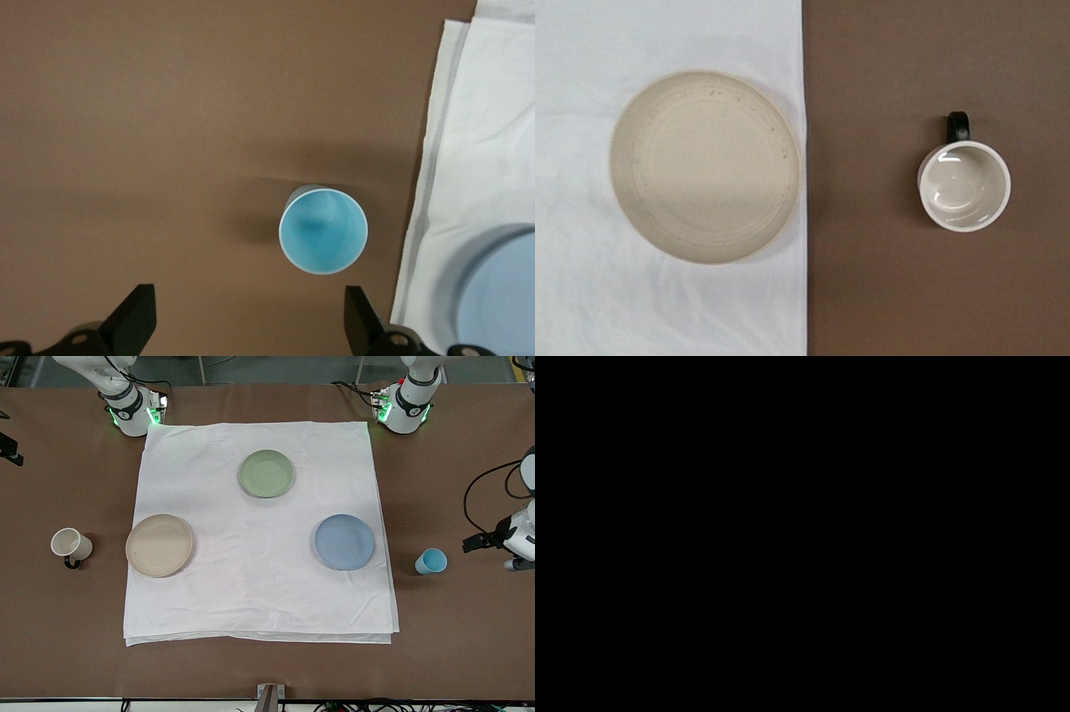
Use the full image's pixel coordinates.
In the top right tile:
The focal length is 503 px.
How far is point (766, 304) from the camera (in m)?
0.643
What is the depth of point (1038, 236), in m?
0.625
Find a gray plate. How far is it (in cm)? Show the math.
Location: (705, 166)
Endpoints: (635, 97), (774, 237)
Apparent span = √((774 − 635)² + (237 − 97)²) = 197 px
True span ≈ 22.7 cm
Distance = focal length × true span / apparent span = 503 × 22.7 / 197 = 58.0 cm
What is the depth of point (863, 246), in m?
0.631
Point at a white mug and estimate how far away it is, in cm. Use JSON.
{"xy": [962, 184], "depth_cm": 60.7}
